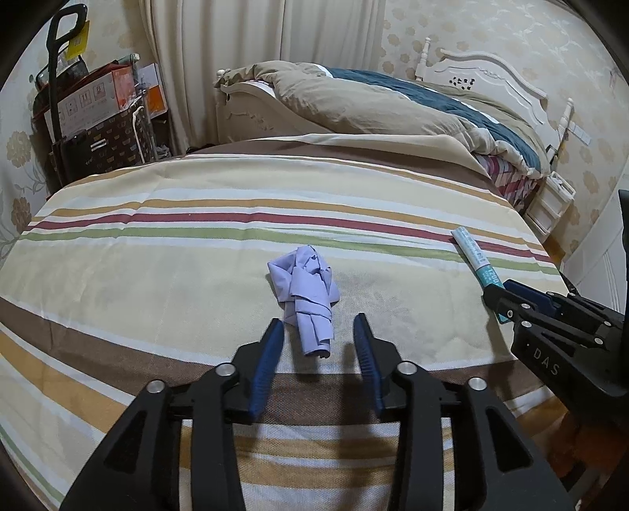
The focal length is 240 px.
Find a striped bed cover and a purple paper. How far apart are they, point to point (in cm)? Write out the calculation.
Striped bed cover: pixel (138, 277), depth ≈ 14.1 cm
Purple paper: pixel (304, 284), depth ≈ 12.4 cm
Gap across the image ≈ 12.3 cm
Depth gap = 14.1 - 12.4 = 1.7 cm
Straight-line distance = √(gap across the image² + depth gap²) = √(12.3² + 1.7²) = 12.4 cm
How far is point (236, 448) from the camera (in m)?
0.086
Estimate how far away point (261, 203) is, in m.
0.204
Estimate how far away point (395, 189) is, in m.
0.241
